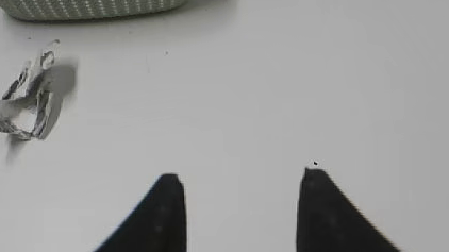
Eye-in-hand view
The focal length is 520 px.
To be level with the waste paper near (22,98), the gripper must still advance 27.2 centimeters.
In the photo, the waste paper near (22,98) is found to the left of the gripper.
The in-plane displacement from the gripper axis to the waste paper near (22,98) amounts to 16.5 centimeters left and 8.8 centimeters down.
